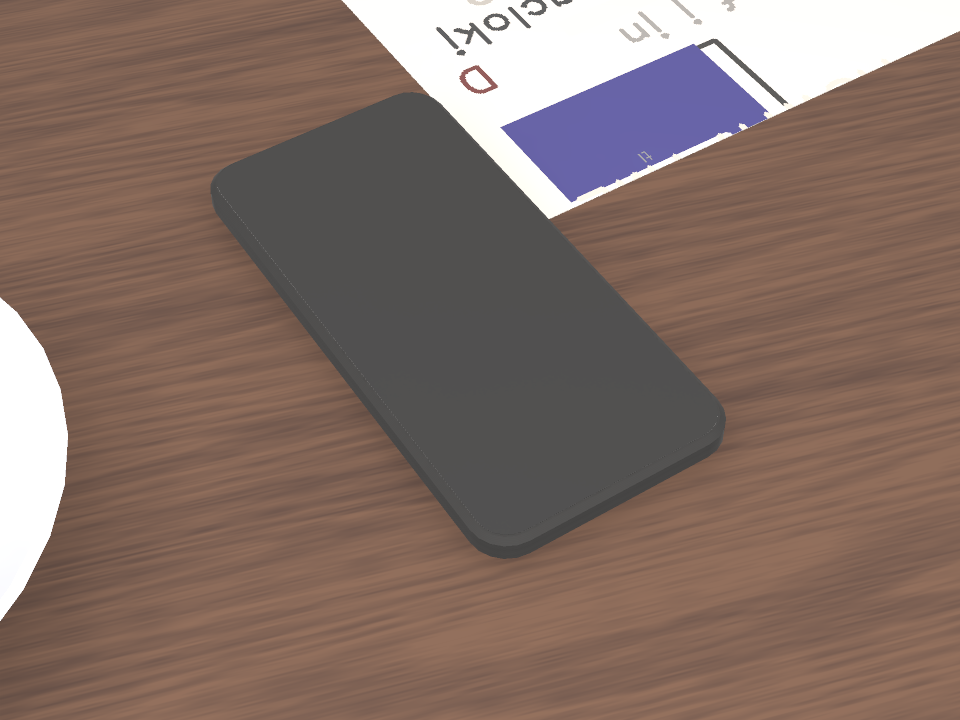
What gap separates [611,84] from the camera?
516 millimetres

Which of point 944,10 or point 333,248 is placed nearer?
point 333,248

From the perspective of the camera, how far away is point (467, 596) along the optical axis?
405 mm

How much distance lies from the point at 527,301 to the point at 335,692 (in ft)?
0.376

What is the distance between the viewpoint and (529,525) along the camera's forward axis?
0.407 metres

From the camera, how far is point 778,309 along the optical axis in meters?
0.461

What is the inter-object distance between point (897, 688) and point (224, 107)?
9.74 inches

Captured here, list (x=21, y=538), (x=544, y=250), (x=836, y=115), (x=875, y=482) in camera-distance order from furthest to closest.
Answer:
1. (x=836, y=115)
2. (x=544, y=250)
3. (x=875, y=482)
4. (x=21, y=538)

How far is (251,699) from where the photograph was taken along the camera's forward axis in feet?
1.273

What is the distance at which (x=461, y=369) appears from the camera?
0.437 metres

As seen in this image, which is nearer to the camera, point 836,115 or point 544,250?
point 544,250

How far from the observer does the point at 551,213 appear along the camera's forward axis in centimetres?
48.3

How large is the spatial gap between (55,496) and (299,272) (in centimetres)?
9.5

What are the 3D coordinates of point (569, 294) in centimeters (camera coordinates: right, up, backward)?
(2.2, 1.6, -45.3)

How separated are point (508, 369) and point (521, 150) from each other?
0.283 feet

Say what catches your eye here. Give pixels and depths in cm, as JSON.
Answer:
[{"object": "phone", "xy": [467, 323], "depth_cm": 44.7}]

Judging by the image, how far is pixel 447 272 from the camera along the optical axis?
458 millimetres

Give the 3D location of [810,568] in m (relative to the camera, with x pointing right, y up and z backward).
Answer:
(0.075, -0.047, -0.409)
